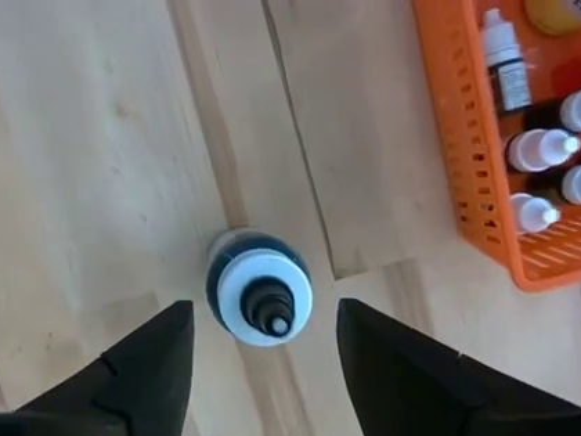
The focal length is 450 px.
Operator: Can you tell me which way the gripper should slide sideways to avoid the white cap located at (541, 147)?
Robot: left
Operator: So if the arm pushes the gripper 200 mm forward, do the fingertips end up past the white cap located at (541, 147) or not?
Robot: yes
